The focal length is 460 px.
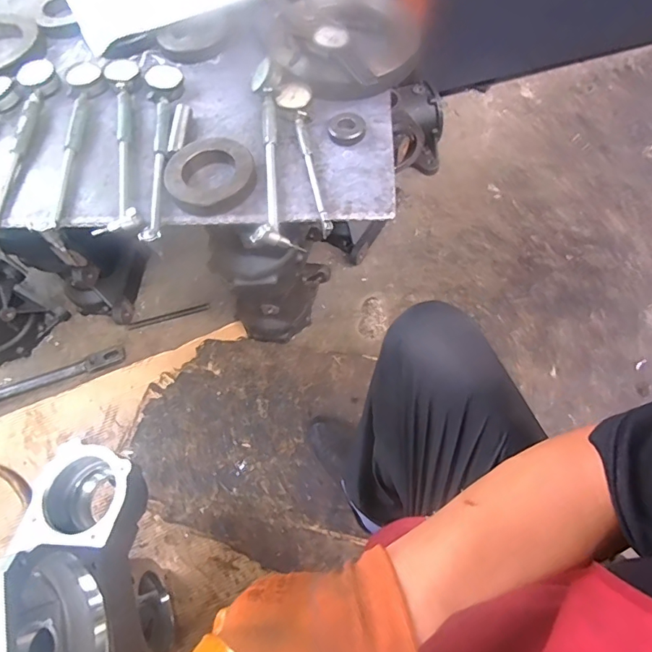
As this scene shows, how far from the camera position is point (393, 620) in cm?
25.6

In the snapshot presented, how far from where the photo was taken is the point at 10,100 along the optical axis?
697 mm

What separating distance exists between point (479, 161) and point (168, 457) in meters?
1.08

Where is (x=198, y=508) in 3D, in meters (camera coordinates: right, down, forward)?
(-0.243, 0.348, 0.886)

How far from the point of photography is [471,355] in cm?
49.3

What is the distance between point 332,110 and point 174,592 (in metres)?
0.85

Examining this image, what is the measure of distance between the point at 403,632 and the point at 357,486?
0.46 meters

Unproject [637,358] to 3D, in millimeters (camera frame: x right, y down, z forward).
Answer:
(648, 68, 950)

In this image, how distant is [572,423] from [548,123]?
2.861 ft

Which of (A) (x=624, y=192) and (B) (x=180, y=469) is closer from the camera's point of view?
(B) (x=180, y=469)

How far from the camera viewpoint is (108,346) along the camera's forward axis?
1.05m

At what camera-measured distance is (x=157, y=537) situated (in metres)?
0.88

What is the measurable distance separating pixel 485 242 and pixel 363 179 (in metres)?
0.62

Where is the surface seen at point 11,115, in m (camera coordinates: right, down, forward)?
(-0.467, -0.313, 0.689)

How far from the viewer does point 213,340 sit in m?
1.04

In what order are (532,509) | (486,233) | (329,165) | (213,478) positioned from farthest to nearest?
(486,233) → (213,478) → (329,165) → (532,509)

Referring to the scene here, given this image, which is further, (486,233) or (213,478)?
(486,233)

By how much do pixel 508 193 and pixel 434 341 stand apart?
86.9 cm

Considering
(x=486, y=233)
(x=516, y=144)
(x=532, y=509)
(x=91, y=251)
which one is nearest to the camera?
(x=532, y=509)

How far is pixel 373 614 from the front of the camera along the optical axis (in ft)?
0.84

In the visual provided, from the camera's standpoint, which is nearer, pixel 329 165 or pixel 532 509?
pixel 532 509

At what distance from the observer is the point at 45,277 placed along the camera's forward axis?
97.3cm

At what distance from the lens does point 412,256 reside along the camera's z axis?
1.12 m
